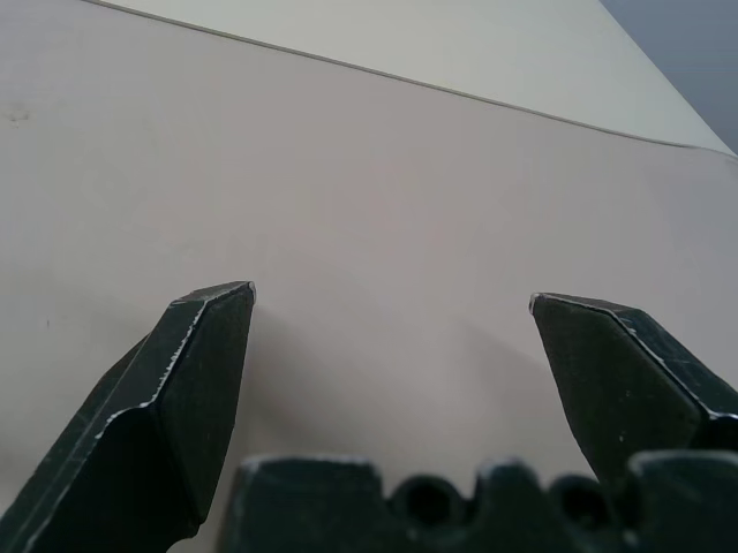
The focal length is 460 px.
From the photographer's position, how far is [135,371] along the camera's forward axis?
2.38 inches

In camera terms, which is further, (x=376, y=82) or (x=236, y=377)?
(x=376, y=82)

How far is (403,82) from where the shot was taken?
218 millimetres

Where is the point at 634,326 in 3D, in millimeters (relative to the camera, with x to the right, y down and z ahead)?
(41, 8, 70)

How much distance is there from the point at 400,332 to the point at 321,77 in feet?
0.417

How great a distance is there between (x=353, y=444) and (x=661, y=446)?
6.0 centimetres

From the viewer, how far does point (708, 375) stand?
62 mm

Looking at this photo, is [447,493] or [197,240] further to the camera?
[197,240]

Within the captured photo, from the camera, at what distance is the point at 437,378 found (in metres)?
0.117

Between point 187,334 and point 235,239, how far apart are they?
0.063 meters

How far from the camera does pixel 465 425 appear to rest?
4.36 inches

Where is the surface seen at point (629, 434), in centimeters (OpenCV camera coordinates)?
(4.0, 2.4, 6.9)

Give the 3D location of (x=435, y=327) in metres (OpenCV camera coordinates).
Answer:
(0.019, 0.014, 0.127)

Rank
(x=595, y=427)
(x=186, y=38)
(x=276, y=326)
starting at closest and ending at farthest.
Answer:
(x=595, y=427), (x=276, y=326), (x=186, y=38)

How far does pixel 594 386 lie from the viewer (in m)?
0.078

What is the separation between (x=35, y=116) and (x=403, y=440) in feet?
0.458

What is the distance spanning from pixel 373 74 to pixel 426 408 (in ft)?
0.533

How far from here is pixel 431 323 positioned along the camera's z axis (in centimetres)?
12.8

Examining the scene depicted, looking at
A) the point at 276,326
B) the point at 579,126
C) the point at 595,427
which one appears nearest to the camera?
the point at 595,427

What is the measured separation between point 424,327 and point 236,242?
0.057 m

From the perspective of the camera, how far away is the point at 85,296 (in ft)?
0.338

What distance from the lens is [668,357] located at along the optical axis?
6.4 centimetres

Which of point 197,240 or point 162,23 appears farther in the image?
point 162,23
